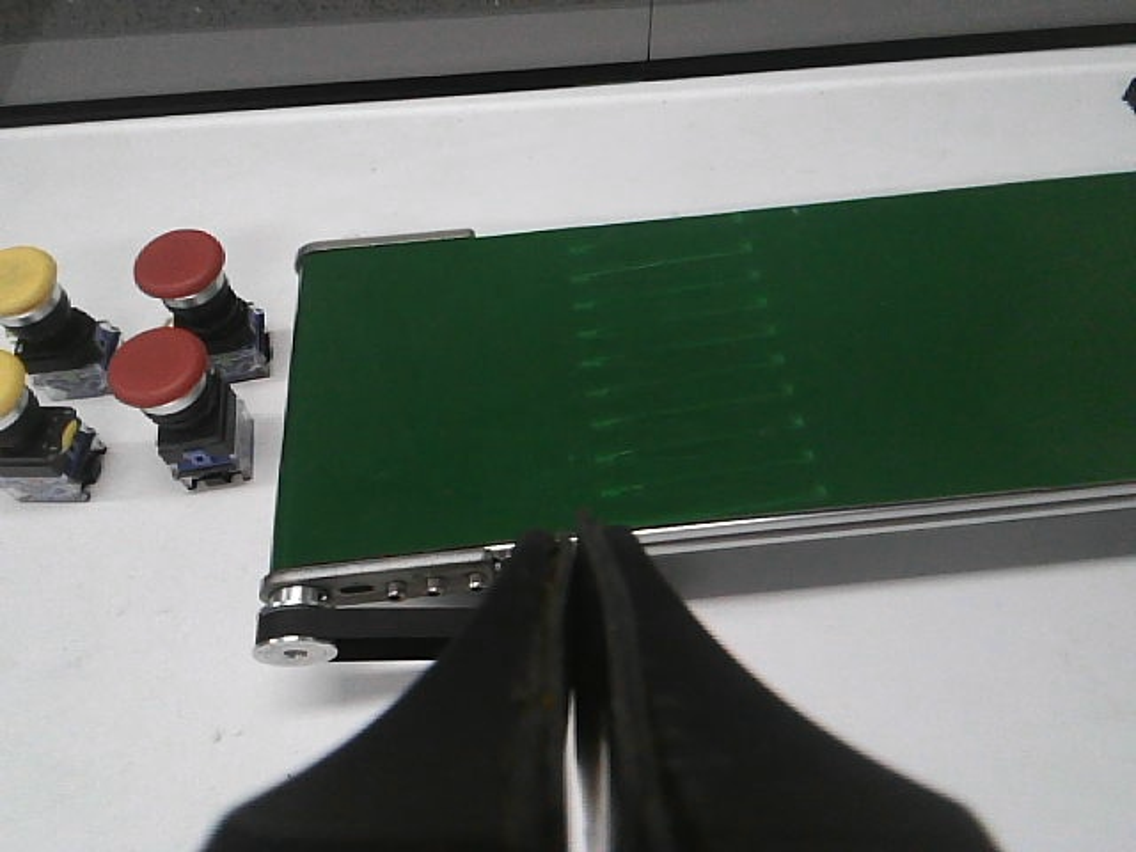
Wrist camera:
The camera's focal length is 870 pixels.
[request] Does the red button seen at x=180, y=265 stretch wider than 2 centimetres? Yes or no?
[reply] yes
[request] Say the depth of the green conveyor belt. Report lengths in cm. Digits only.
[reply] 35.0
